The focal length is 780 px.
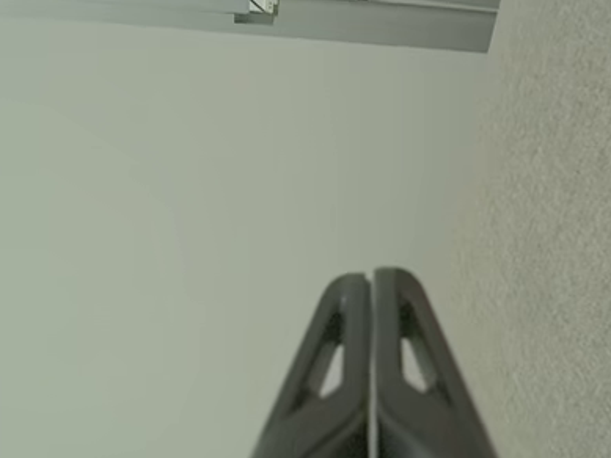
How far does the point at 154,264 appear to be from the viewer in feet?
2.819

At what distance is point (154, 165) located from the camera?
2.588 feet

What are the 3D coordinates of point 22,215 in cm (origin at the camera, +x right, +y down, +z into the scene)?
(-29.1, -1.5, 80.9)

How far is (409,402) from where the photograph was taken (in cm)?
8.1

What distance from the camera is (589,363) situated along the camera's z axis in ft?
0.856

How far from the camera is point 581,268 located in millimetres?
272

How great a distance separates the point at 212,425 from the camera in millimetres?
1015

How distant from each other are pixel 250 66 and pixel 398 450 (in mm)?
682

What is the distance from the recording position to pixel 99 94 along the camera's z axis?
0.742m

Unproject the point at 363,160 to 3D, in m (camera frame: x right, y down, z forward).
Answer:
(0.059, -0.072, 0.802)

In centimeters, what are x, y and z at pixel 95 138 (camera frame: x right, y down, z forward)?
(-20.6, -8.9, 76.7)

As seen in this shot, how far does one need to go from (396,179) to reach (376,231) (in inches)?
2.72

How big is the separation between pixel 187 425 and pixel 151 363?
4.74 inches

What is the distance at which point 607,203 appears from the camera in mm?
256

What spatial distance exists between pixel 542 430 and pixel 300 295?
0.604 meters

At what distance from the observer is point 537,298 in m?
0.307

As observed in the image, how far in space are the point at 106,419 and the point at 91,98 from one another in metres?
0.444
